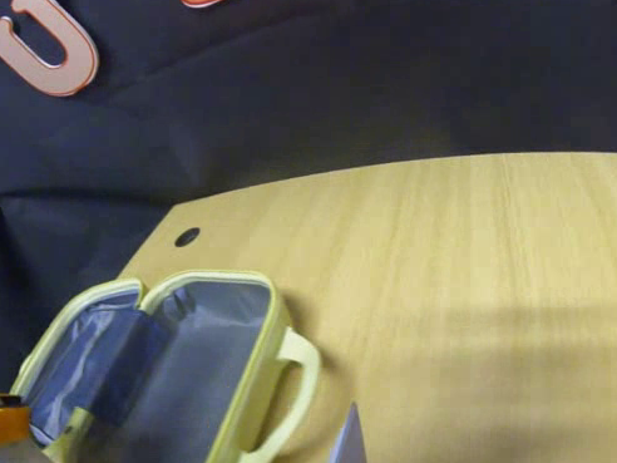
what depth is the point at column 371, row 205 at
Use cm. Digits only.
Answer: 58.5
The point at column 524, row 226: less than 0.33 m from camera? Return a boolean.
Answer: false
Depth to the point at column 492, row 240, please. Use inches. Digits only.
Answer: 17.4
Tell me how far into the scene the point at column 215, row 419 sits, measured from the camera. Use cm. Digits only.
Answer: 36.3
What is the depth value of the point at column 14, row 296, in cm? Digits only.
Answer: 81.5
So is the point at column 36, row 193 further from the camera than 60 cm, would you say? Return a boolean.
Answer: true
